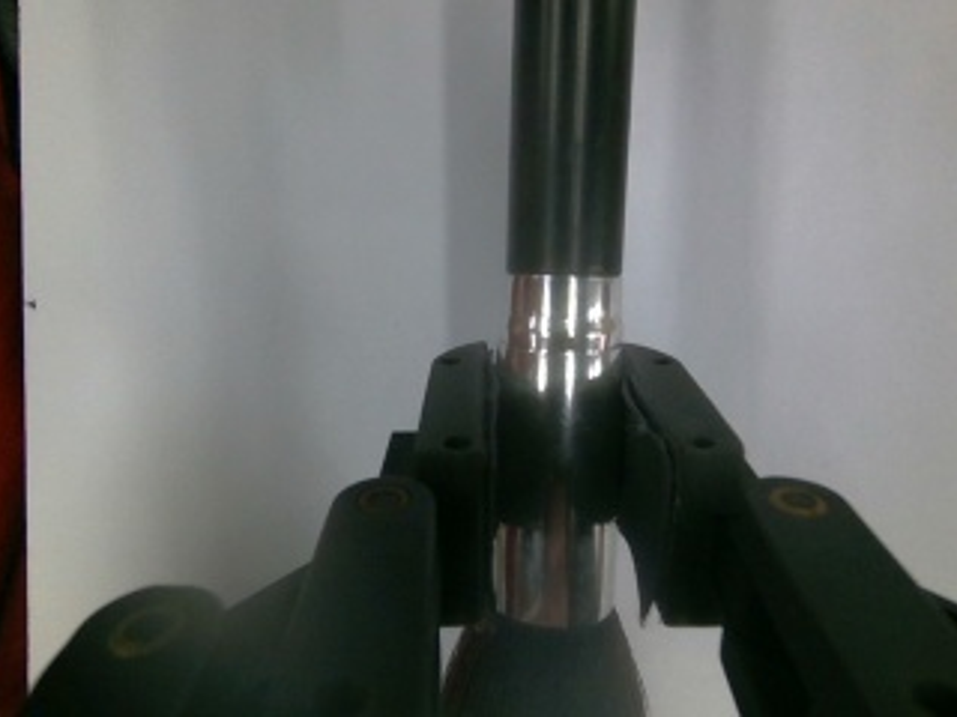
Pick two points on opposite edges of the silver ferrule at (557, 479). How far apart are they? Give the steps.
Physical size ~ 4.4 cm
Edge pixels: (555, 626), (562, 276)
Size in the image = sqrt((562 - 555)**2 + (626 - 276)**2) = 350 px
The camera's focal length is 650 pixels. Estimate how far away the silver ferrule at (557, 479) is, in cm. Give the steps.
Distance from the camera = focal length * physical size / size in the image = 650 * 4.4 / 350 = 8.2 cm
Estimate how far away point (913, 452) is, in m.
0.151
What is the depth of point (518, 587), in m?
0.082
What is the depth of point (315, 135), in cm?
15.2
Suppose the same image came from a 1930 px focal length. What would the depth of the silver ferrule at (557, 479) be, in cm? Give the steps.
Distance from the camera = focal length * physical size / size in the image = 1930 * 4.4 / 350 = 24.3 cm
